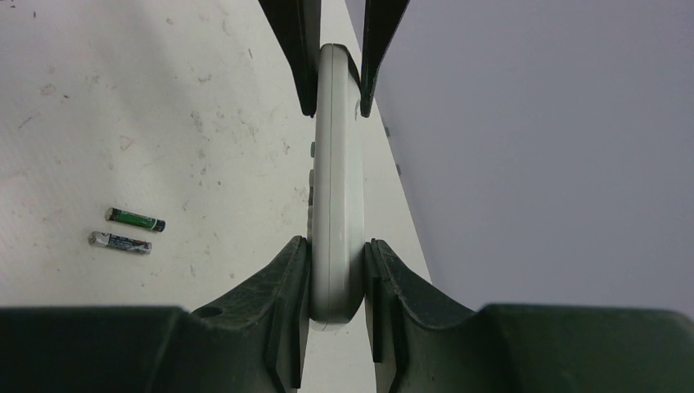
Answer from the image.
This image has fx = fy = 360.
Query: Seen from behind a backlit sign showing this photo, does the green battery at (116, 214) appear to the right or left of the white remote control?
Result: Right
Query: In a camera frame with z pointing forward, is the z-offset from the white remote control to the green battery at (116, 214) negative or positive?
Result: Positive
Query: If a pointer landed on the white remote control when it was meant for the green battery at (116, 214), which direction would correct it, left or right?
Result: Left
